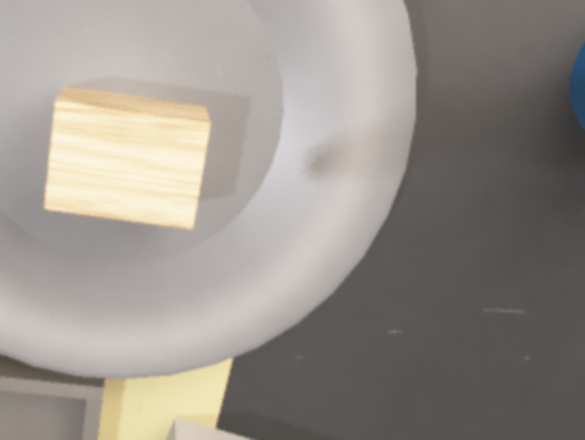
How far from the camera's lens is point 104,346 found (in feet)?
1.062

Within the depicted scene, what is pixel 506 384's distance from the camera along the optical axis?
15.21 inches

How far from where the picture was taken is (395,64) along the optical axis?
0.301m

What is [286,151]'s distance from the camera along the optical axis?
0.318 metres

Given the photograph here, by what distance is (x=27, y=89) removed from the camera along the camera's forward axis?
0.290 metres
